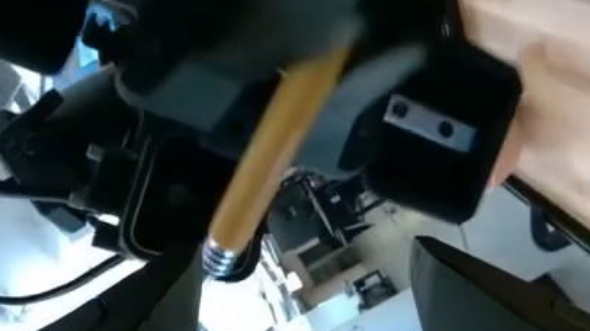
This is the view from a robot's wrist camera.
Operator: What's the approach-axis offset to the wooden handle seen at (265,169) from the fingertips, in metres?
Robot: 0.007 m.
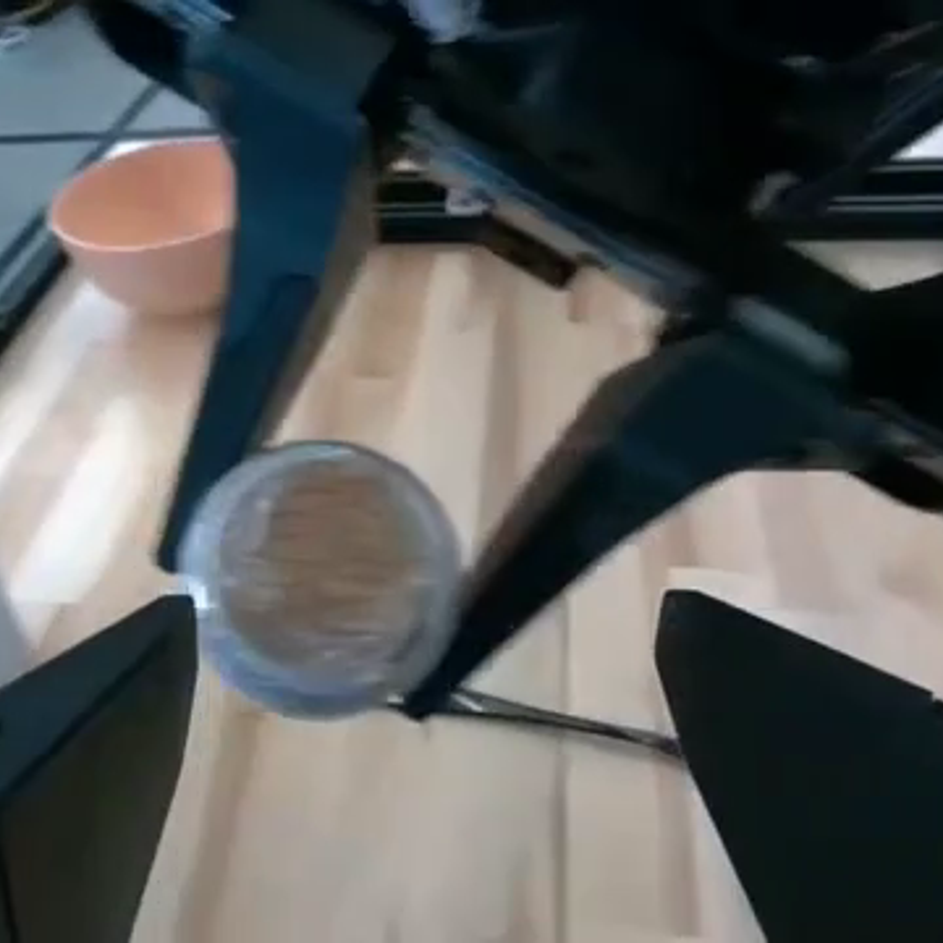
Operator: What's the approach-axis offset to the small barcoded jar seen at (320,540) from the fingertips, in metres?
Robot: 0.010 m.
